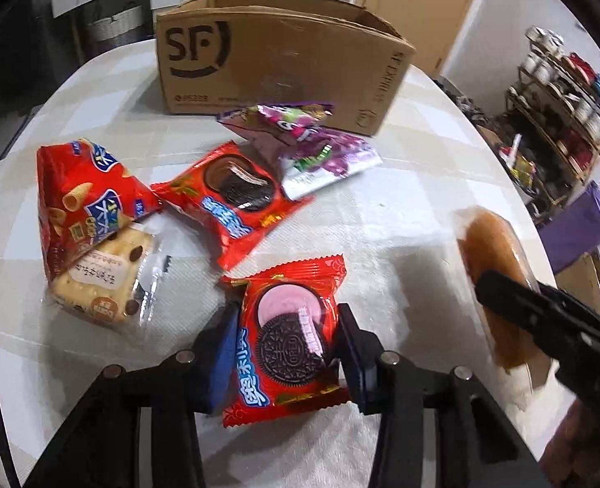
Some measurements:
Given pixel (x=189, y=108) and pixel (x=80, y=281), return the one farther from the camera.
Pixel (x=189, y=108).

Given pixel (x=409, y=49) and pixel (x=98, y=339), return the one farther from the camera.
Pixel (x=409, y=49).

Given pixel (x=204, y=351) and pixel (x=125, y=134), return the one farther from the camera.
Pixel (x=125, y=134).

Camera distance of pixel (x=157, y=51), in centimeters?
15.0cm.

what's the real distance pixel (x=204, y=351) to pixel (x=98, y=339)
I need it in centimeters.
10.8cm.

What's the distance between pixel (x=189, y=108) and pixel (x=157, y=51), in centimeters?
7.4cm.

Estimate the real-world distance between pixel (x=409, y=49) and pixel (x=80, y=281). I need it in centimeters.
30.6cm.

